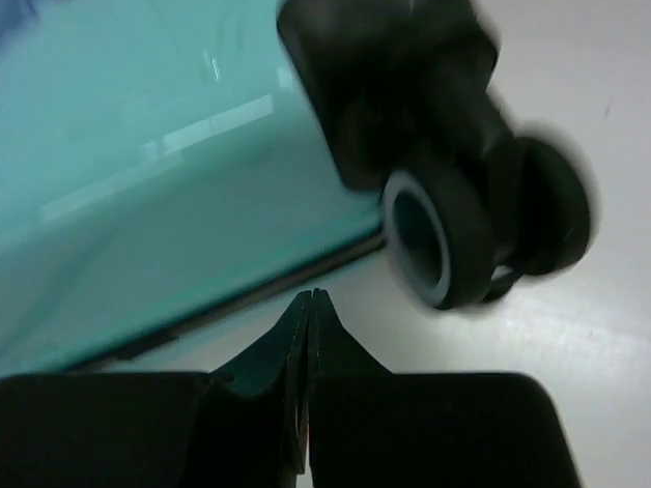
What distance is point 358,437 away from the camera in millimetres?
30

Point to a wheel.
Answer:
(440, 239)

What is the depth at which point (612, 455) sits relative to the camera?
245mm

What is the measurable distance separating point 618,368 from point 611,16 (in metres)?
0.311

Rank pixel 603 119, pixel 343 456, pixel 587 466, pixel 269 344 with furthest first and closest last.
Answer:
pixel 603 119 > pixel 587 466 > pixel 269 344 > pixel 343 456

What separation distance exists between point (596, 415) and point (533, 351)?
51 mm

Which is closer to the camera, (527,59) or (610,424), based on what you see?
(610,424)

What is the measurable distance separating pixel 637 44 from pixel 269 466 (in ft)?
1.474

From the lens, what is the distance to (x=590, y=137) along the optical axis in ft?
1.065

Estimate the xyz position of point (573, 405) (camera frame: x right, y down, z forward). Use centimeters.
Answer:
(16.0, 10.4, 25.9)

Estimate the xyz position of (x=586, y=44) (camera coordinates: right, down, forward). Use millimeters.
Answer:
(231, -177, 359)

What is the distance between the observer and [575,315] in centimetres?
27.8

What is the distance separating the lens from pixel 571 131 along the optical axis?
0.330 meters

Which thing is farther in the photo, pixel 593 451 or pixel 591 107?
pixel 591 107

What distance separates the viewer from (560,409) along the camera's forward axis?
25.9 centimetres

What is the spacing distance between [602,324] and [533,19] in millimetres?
287

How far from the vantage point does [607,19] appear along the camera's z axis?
364 millimetres

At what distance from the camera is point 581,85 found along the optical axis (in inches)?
13.55
